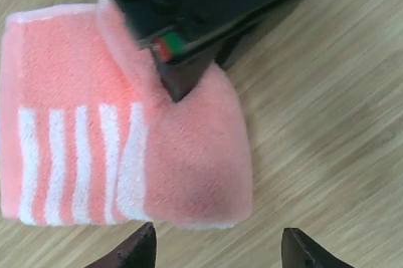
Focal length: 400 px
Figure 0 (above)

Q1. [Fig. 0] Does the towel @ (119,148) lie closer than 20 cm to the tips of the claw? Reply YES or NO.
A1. YES

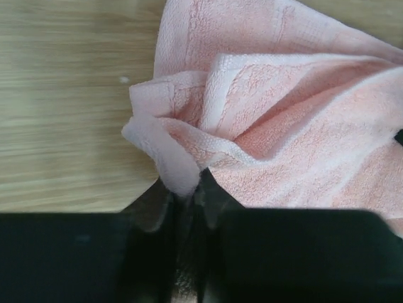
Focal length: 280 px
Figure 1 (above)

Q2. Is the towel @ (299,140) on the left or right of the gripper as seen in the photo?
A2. right

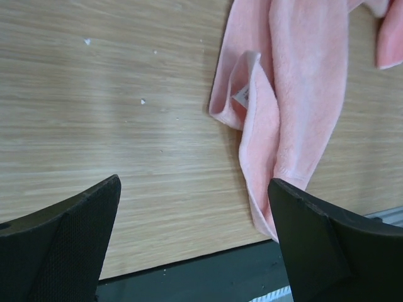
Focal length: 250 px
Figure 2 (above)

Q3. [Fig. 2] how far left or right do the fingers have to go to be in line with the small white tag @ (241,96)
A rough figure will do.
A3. right: 5 cm

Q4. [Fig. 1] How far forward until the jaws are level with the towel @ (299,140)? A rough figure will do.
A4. about 5 cm

